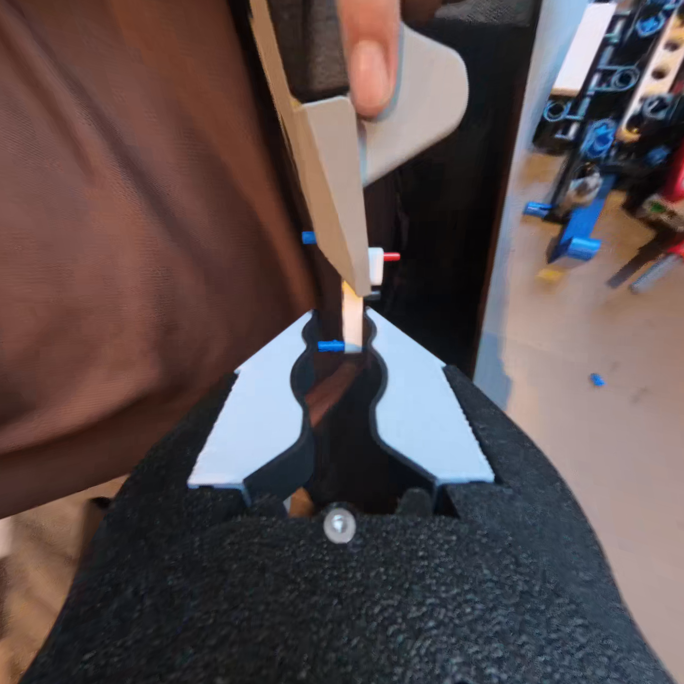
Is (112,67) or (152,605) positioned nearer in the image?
(152,605)

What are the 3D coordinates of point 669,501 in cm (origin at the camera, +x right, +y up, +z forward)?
(12.7, -6.2, 11.1)

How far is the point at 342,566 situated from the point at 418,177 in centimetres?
24.0

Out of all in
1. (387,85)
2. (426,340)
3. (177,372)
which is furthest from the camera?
(426,340)

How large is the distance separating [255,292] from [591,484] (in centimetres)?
17.3

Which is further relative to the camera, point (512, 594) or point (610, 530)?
point (610, 530)

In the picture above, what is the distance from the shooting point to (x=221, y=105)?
0.390ft

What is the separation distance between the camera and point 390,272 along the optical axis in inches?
8.52

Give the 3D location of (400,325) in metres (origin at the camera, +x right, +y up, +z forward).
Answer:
(0.046, 0.013, 0.224)

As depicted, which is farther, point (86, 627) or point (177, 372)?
point (177, 372)

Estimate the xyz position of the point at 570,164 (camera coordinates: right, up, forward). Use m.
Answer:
(0.089, 0.070, 0.112)

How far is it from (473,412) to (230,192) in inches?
5.18

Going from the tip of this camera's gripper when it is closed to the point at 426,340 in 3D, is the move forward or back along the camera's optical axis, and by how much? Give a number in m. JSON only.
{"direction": "forward", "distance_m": 0.068}

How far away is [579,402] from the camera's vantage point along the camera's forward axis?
12.0cm

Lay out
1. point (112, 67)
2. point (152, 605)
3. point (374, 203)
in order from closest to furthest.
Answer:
1. point (152, 605)
2. point (112, 67)
3. point (374, 203)

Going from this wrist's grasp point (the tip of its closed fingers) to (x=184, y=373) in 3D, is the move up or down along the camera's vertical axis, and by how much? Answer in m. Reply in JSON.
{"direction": "down", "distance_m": 0.030}

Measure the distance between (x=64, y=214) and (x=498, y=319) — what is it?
17.3cm

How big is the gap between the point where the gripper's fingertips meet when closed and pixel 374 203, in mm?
94

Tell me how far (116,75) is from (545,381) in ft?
0.660

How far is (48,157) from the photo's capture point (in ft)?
0.312

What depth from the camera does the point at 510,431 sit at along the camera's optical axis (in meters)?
0.074

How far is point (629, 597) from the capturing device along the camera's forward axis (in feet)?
0.385

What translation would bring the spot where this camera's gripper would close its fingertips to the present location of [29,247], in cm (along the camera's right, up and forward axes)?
(-10.7, 1.9, -5.4)

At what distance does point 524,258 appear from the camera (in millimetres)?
124

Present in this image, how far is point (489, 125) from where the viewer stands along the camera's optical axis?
188 mm

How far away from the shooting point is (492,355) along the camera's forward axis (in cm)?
13.0

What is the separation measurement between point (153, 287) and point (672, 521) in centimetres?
22.7
